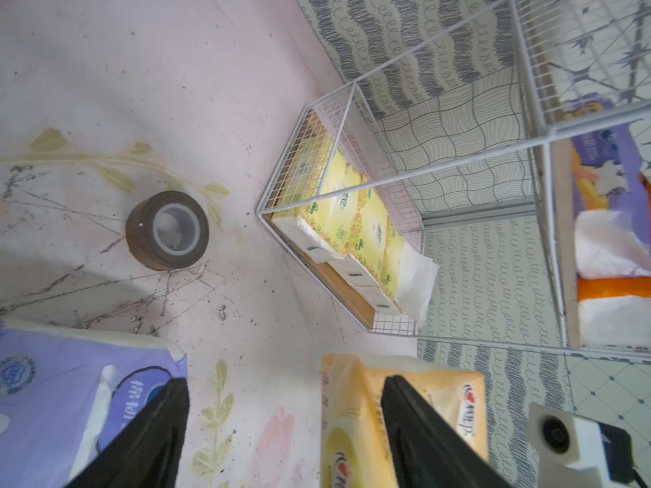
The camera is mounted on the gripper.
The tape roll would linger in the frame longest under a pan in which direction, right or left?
left
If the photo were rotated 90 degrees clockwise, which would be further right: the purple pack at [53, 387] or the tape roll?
the tape roll
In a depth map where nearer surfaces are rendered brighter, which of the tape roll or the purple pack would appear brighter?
the purple pack
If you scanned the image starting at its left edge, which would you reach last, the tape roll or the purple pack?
the tape roll
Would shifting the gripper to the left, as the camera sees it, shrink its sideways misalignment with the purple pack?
yes
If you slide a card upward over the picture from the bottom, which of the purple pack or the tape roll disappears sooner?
the purple pack
